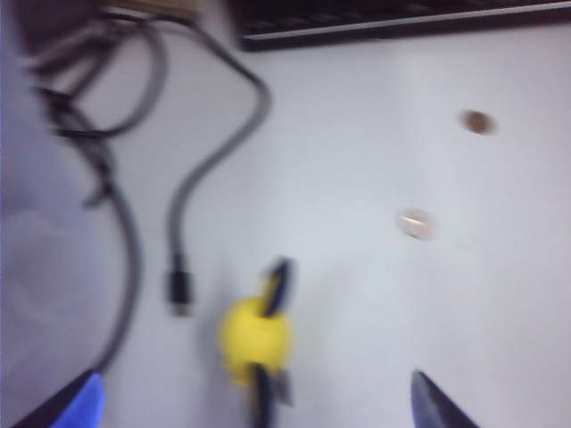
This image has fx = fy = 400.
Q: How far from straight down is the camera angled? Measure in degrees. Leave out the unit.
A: 29
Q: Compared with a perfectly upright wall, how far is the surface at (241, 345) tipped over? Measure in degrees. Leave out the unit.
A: 51
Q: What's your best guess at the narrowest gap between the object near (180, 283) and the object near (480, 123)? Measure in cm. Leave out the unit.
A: 13.4
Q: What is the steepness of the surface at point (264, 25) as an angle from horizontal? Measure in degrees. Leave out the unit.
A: 39
